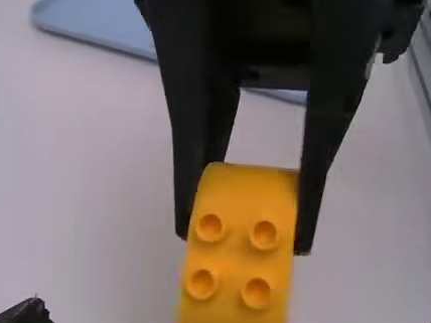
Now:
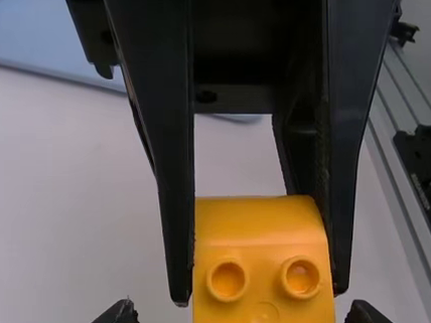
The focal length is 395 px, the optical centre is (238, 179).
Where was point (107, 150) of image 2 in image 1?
hidden
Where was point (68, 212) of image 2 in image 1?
[138, 177]
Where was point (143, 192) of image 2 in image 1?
hidden
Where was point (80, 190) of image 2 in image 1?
[148, 158]
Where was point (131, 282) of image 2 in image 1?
hidden
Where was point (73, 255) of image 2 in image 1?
[141, 215]
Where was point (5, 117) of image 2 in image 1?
[84, 88]
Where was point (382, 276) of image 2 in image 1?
out of view
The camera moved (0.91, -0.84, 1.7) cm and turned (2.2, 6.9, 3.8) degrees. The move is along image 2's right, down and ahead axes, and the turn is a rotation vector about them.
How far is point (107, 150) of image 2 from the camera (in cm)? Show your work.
In image 1: hidden, so can't triangulate
Depth ~ 38.5 cm
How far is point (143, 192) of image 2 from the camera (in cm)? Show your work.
In image 1: hidden, so can't triangulate
Depth ~ 35.9 cm
